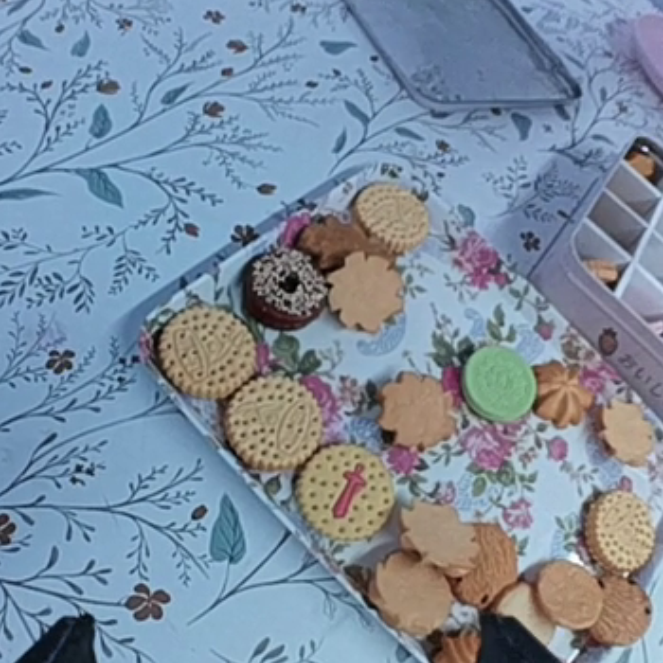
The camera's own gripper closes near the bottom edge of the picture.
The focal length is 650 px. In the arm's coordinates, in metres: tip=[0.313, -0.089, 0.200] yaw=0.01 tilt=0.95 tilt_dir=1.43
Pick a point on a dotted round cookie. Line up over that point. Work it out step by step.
Dotted round cookie: at (273, 417)
Going straight down, the gripper lands at: (195, 643)
Error right in the image ≈ 0.032 m
Error up in the image ≈ 0.108 m
Image right, in the arm's axes = (cos(yaw), sin(yaw)) = (cos(0.01), sin(0.01)) = (1.000, 0.010)
Image up, in the arm's axes = (-sin(yaw), cos(yaw)) = (-0.010, 1.000)
Move = error right × image right + error up × image up = 0.032 × (1.000, 0.010) + 0.108 × (-0.010, 1.000) = (0.031, 0.108) m
Goal = tip + move = (0.313, -0.089) + (0.031, 0.108) = (0.344, 0.019) m
Distance to move = √(0.031² + 0.108²) = 0.112 m
Lined up before moving (within 0.02 m)? 0.112 ≥ 0.02, so no
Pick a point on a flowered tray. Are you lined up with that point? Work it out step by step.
Flowered tray: at (525, 476)
Going straight down, the gripper lands at: (195, 643)
Error right in the image ≈ 0.174 m
Error up in the image ≈ 0.085 m
Image right, in the arm's axes = (cos(yaw), sin(yaw)) = (cos(0.01), sin(0.01)) = (1.000, 0.010)
Image up, in the arm's axes = (-sin(yaw), cos(yaw)) = (-0.010, 1.000)
Move = error right × image right + error up × image up = 0.174 × (1.000, 0.010) + 0.085 × (-0.010, 1.000) = (0.173, 0.087) m
Goal = tip + move = (0.313, -0.089) + (0.173, 0.087) = (0.486, -0.002) m
Distance to move = √(0.173² + 0.087²) = 0.194 m
Lined up (within 0.02 m)? 0.194 ≥ 0.02, so no
